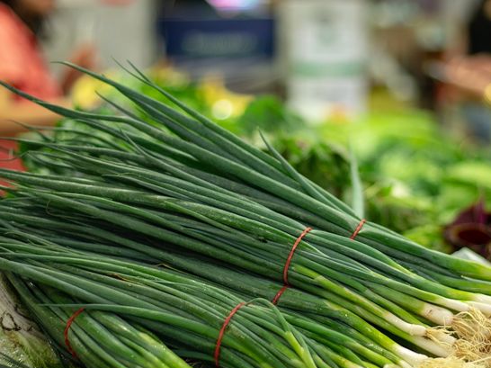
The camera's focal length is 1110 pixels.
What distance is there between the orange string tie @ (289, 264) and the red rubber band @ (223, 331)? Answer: It's about 0.08 meters.
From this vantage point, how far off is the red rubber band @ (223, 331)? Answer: The camera is 0.83 meters from the red rubber band @ (223, 331).
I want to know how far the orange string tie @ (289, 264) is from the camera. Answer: Somewhere near 0.88 meters.
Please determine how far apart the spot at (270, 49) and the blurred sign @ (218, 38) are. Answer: approx 0.21 meters
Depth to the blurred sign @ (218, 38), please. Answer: It's 3.31 meters away.
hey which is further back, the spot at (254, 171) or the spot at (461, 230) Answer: The spot at (461, 230) lies farther out.
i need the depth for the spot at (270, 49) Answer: Around 3.45 meters.
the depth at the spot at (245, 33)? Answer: I'd say 3.37 meters.
